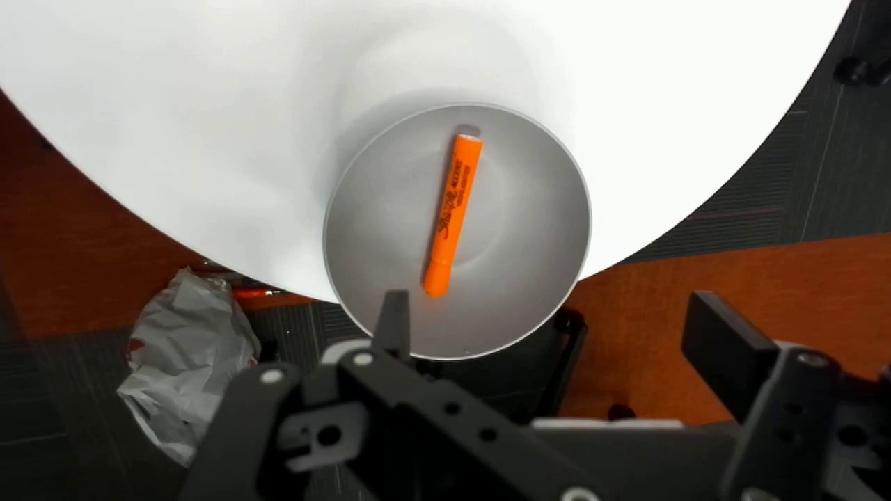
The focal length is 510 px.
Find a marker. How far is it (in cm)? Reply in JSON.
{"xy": [451, 216], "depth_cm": 35.4}
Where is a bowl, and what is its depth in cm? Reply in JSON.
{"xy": [542, 229], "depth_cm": 37.4}
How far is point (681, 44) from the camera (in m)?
0.364
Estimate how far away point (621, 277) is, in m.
1.377
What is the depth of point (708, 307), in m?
0.144
